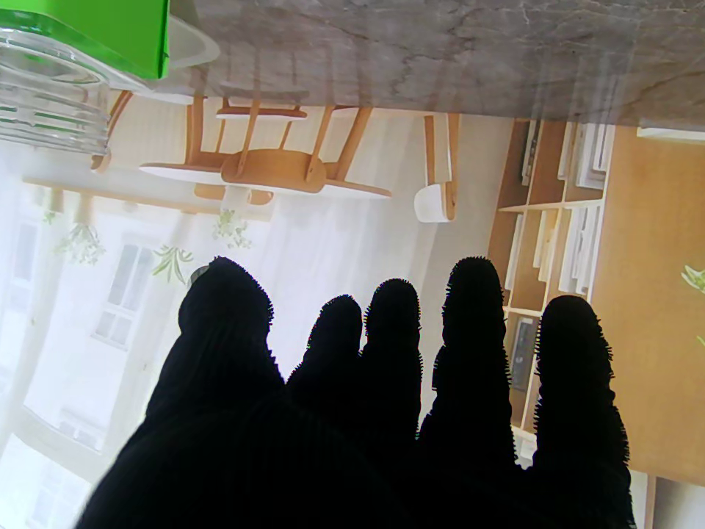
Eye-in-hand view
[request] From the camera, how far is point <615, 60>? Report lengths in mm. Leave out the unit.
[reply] 289
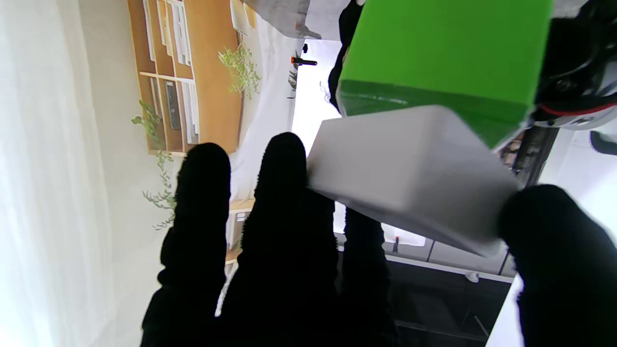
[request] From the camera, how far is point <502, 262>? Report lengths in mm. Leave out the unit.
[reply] 3870
